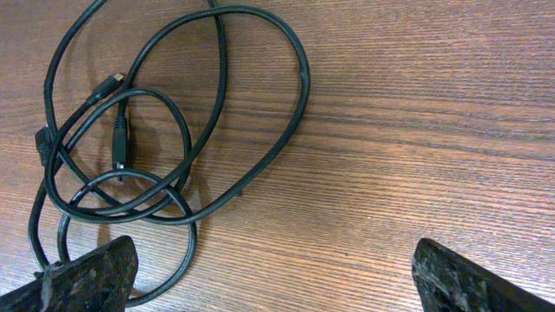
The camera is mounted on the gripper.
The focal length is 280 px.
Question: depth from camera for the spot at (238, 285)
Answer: Depth: 18.3 cm.

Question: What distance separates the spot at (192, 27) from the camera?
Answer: It's about 23.0 cm away.

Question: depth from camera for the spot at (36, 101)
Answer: Close to 27.2 cm.

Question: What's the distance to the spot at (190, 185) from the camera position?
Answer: I'd say 20.6 cm.

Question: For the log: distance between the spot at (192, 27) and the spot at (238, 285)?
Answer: 20.1 cm or so.

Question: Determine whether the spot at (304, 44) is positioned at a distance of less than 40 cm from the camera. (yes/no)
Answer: yes

